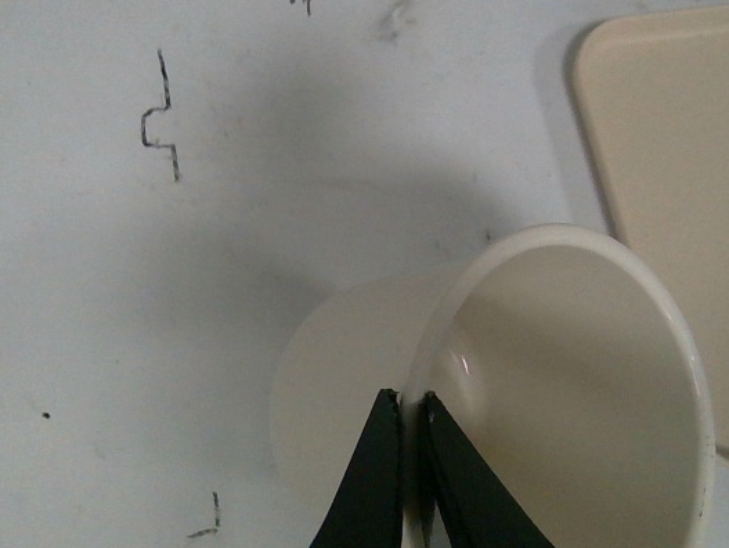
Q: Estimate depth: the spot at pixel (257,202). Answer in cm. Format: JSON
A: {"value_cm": 25}
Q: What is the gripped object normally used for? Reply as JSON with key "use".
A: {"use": "holding drinks"}
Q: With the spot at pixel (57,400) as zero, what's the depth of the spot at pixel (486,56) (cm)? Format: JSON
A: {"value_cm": 6}
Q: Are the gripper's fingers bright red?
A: No, they're black.
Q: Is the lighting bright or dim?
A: Fairly dim, with soft shadows.
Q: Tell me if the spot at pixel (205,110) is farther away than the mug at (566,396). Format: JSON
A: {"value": true}
